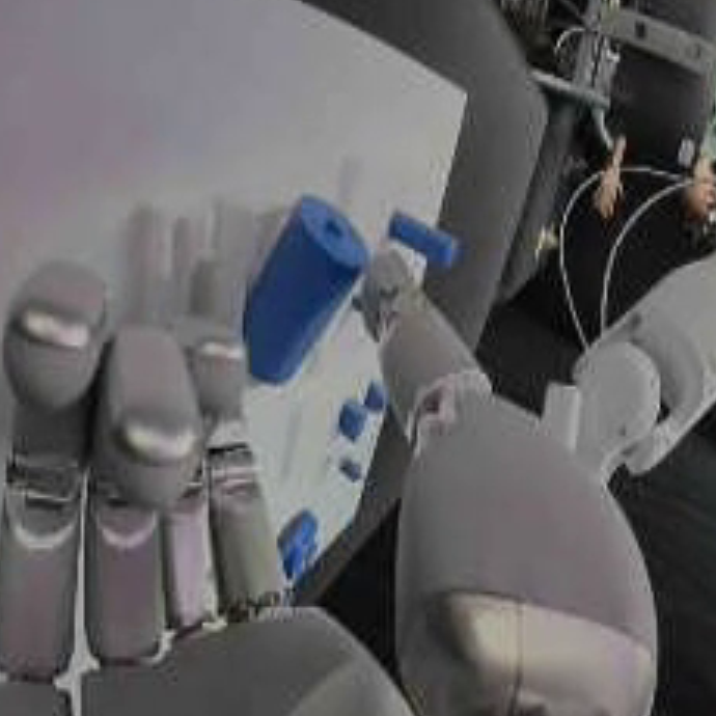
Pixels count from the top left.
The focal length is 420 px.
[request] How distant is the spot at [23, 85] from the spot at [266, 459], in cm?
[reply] 20.5 cm
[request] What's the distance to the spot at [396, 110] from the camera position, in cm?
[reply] 22.9 cm
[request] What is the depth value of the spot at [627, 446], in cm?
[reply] 33.7 cm
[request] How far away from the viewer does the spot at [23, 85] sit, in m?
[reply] 0.073 m
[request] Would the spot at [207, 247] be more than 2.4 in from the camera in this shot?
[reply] Yes
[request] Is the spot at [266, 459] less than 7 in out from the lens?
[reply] No
